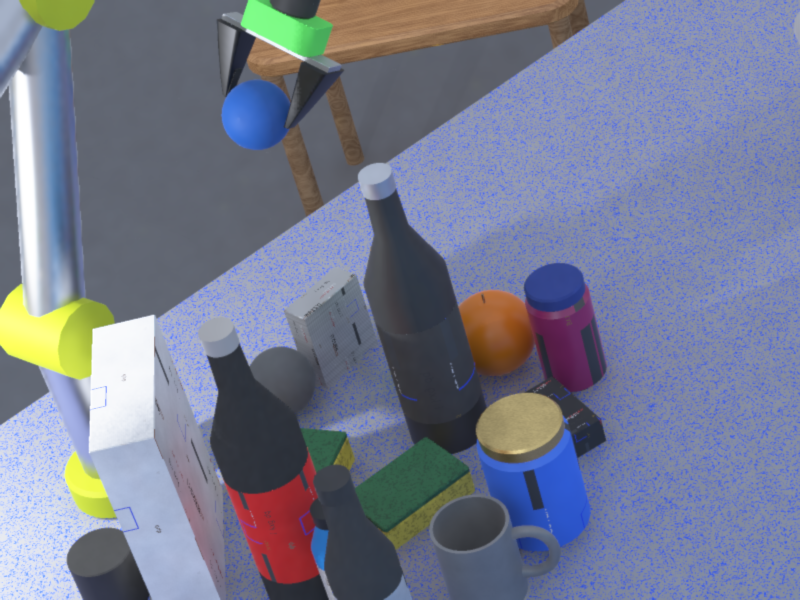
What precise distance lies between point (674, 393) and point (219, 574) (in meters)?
0.45

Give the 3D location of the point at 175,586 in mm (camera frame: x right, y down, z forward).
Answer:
(-196, 250, 2107)

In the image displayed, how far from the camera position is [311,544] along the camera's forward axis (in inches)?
80.16

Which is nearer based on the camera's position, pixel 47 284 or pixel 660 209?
pixel 47 284

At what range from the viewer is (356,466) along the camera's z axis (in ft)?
7.36

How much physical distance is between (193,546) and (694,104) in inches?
31.54

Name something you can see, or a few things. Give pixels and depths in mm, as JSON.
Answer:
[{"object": "ball", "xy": [286, 375], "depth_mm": 2279}, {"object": "box", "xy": [156, 463], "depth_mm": 2017}]

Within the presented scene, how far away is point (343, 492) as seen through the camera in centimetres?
188.6

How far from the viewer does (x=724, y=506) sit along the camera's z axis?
6.875 feet

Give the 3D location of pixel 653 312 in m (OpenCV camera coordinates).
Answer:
(0.243, 0.012, 2.314)

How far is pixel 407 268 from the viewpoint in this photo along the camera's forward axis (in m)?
2.10

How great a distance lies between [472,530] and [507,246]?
17.48 inches

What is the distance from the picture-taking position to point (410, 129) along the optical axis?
373.5cm

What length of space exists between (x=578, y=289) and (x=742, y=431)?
19.4 centimetres

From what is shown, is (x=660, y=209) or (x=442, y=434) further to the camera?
(x=660, y=209)

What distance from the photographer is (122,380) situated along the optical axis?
6.777 ft

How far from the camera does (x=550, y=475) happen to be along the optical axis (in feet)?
6.71

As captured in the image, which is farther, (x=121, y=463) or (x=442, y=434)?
(x=442, y=434)
